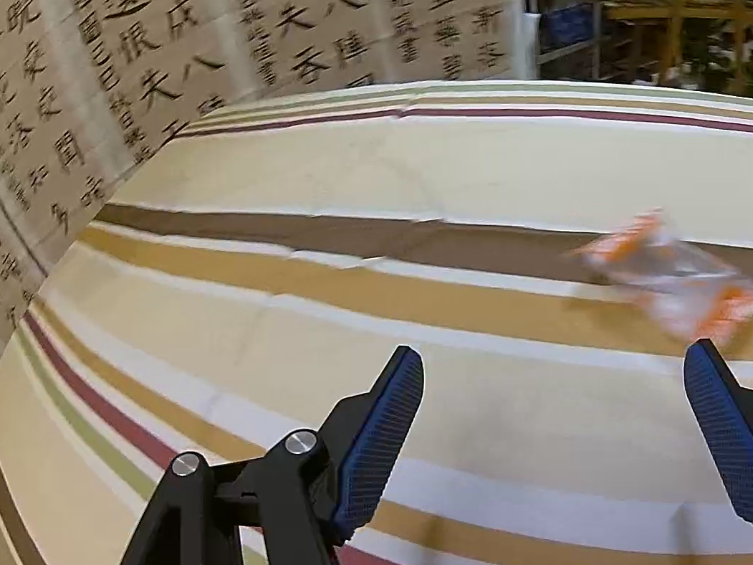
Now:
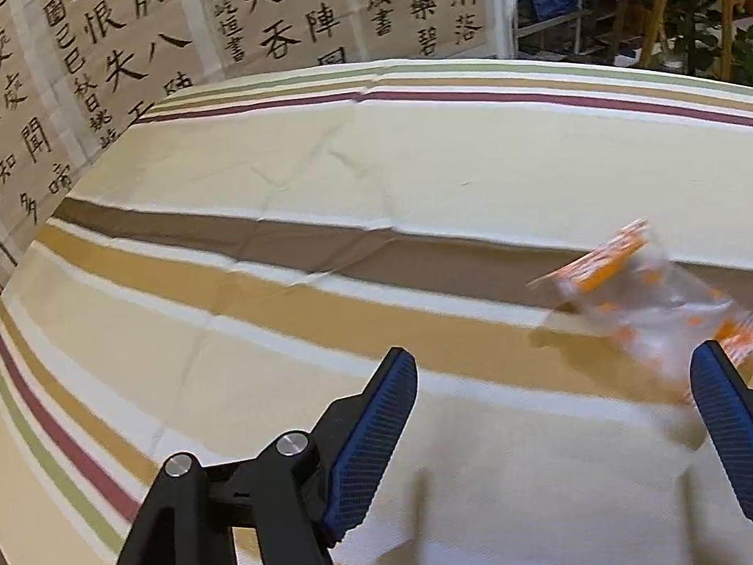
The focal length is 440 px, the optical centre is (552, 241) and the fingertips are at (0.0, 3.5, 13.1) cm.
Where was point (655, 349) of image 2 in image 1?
[673, 310]
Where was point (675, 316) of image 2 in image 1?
[689, 284]
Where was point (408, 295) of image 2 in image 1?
[456, 272]
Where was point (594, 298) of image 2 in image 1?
[616, 270]
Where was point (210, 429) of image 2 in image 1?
[271, 392]
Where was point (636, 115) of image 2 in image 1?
[652, 126]
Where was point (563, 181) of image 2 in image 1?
[588, 179]
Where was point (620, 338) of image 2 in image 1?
[641, 303]
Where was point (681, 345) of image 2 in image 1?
[695, 307]
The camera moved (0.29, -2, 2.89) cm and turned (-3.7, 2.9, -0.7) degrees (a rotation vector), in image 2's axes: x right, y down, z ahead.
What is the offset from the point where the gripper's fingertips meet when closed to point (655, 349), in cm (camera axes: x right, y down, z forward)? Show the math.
Match in image 1: (673, 310)
Lens distortion: small
Corrected for the turn = (673, 310) rotated by (3.7, -2.9, 0.7) degrees = (648, 282)
Parallax in y = 282 - 349 = -67 px
Pixels from centre = 282 - 241 = 41 px
Depth = (focal length * move down - pixels from centre * move ahead) / parallax = (440 * (-2) - 41 * 2.89) / (-67) = (-880 - 118.49) / (-67) = -998.49 / (-67) = 14.9 cm
Right of the camera ≈ 3.6 cm
Down from the camera ≈ 3.8 cm
From the fingertips = (right, down, depth) - fingertips = (3.6, 3.8, 14.9) - (0.0, 3.5, 13.1) = (3.6, 0.3, 1.8) cm
Would the fingertips close on that exact spot? no
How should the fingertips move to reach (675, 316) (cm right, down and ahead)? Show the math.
Match in image 1: (689, 284)
Lens distortion: small
Corrected for the turn = (689, 284) rotated by (3.7, -2.9, 0.7) degrees = (664, 257)
Parallax in y = 257 - 316 = -59 px
Pixels from centre = 257 - 241 = 16 px
Depth = (focal length * move down - pixels from centre * move ahead) / parallax = (440 * (-2) - 16 * 2.89) / (-59) = (-880 - 46.24) / (-59) = -926.24 / (-59) = 15.7 cm
Right of the camera ≈ 4.5 cm
Down from the camera ≈ 2.8 cm
From the fingertips = (right, down, depth) - fingertips = (4.5, 2.8, 15.7) - (0.0, 3.5, 13.1) = (4.5, -0.7, 2.6) cm
Would the fingertips close on that exact spot? no
